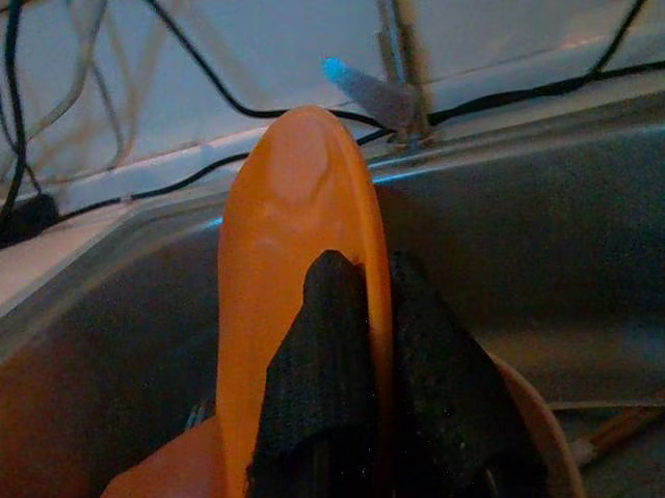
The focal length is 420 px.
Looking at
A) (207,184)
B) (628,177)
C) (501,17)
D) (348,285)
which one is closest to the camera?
(348,285)

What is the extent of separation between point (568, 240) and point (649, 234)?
0.050 metres

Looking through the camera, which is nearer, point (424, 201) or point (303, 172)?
point (303, 172)

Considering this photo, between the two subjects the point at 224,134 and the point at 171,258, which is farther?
the point at 224,134

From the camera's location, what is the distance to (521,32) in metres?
0.343

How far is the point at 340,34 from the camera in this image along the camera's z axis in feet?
1.140

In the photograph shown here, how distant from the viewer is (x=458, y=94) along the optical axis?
0.366 metres

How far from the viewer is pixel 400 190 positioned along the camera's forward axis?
322 mm

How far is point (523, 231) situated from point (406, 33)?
7.46 inches

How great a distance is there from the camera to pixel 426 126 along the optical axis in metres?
0.353

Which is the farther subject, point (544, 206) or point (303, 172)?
point (544, 206)

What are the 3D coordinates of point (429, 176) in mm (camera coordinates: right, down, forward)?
(73, -51, 315)

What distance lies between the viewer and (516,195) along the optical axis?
30.8 centimetres

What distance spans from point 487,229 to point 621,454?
183 mm

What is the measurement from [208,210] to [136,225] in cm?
7.3

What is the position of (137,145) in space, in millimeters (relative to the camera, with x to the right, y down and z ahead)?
(-204, -103, 436)

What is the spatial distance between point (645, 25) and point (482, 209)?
194 mm

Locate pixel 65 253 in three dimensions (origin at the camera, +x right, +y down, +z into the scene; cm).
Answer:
(-23.7, 0.9, 36.9)

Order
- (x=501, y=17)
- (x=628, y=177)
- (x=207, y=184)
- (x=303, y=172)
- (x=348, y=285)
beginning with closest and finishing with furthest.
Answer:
(x=348, y=285) → (x=303, y=172) → (x=628, y=177) → (x=501, y=17) → (x=207, y=184)

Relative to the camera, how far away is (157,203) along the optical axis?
0.409 m

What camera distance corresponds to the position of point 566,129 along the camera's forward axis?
29.6cm

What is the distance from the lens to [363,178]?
0.090 metres

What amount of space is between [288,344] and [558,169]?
290 mm
